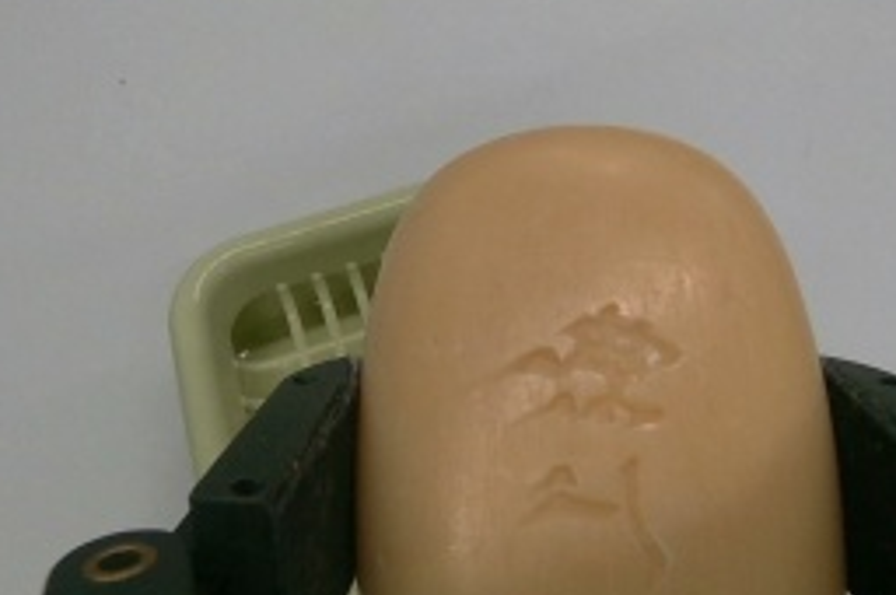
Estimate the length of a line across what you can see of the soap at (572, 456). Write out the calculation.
Actual size ≈ 4.9 cm
Edge pixels: (362, 456), (831, 456)
Size in the image = 831 - 362 = 469 px
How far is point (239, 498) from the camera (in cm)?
6.4
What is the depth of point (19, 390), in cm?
19.6
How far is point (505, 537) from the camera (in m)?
0.069
